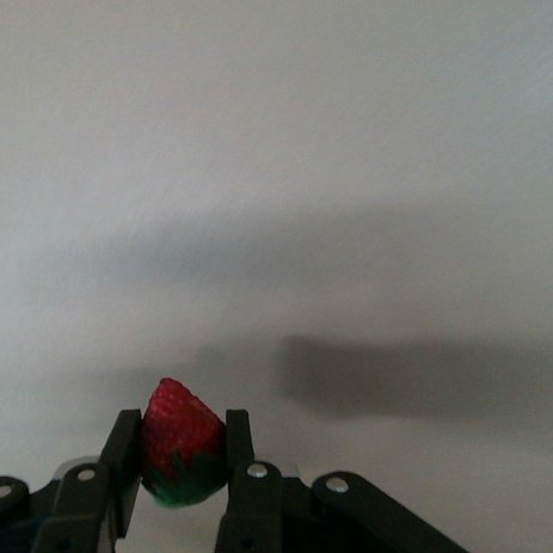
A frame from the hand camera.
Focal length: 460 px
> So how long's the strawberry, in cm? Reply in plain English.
The overall length of the strawberry works out to 3.7 centimetres.
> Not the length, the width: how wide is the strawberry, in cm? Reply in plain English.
The strawberry is roughly 2.6 centimetres across.
